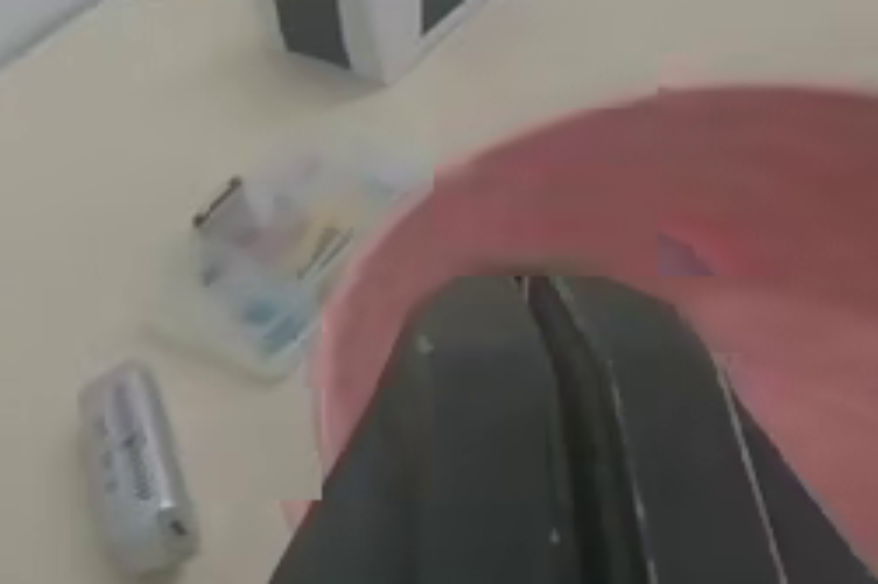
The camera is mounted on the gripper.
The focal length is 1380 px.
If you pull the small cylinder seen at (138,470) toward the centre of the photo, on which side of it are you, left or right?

Right.

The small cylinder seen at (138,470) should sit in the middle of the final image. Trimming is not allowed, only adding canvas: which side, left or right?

Left.

